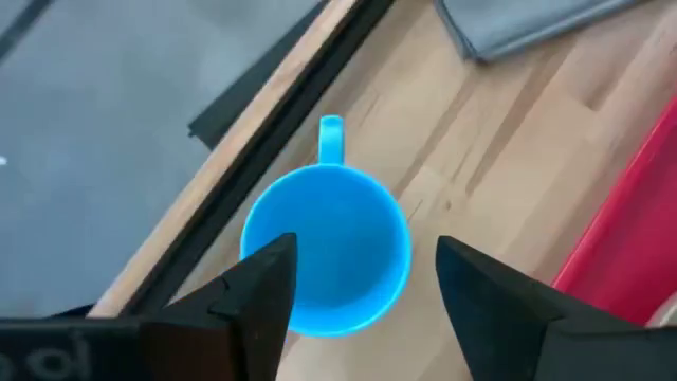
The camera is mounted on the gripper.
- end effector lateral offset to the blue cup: 0.017 m left
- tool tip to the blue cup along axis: 0.082 m
